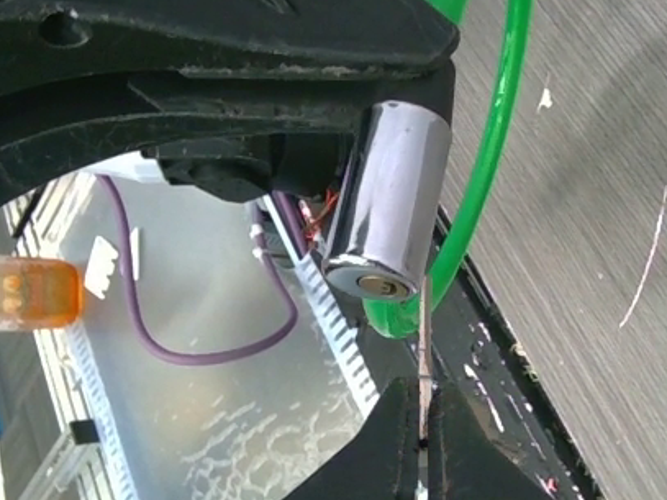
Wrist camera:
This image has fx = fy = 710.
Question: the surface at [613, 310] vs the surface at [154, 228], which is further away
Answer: The surface at [154, 228] is farther.

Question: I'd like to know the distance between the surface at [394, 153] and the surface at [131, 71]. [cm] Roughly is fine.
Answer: Just about 7 cm.

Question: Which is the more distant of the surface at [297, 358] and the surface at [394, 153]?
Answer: My answer is the surface at [297, 358].

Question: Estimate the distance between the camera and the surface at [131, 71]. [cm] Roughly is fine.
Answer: That's 17 cm.

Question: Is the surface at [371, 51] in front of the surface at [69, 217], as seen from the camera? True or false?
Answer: true

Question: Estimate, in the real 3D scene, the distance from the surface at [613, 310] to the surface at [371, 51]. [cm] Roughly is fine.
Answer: 28 cm or so.

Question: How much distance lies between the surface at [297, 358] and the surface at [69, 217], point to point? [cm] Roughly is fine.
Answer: Approximately 44 cm.

